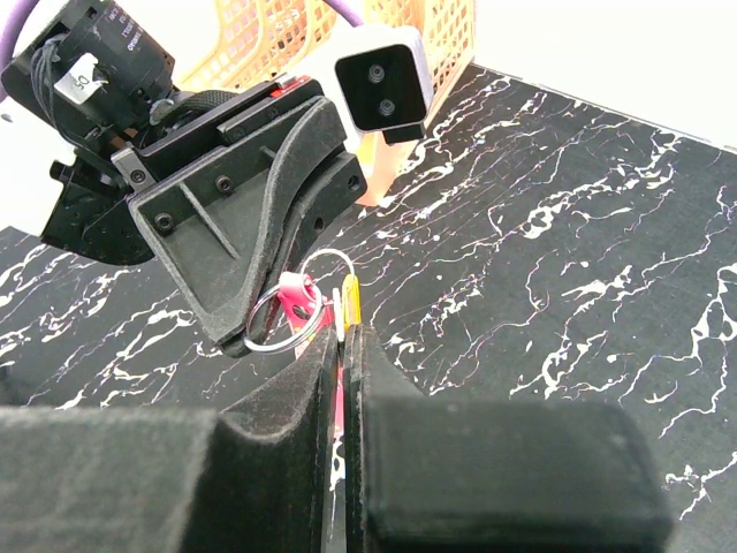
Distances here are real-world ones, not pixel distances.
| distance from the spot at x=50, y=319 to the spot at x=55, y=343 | 4.2 cm |
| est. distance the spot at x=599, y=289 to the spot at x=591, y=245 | 4.8 cm |
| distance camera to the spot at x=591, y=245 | 40.0 cm |
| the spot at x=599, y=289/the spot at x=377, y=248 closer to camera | The spot at x=599, y=289 |
